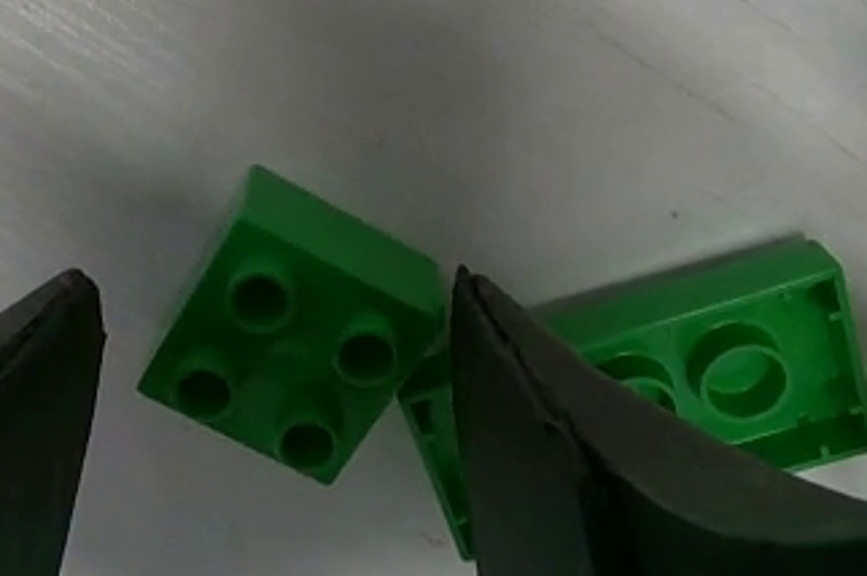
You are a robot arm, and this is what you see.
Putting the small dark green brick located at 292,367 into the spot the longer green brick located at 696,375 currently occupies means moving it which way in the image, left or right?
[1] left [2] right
2
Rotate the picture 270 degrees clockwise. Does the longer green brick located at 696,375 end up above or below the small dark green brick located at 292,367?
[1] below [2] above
2
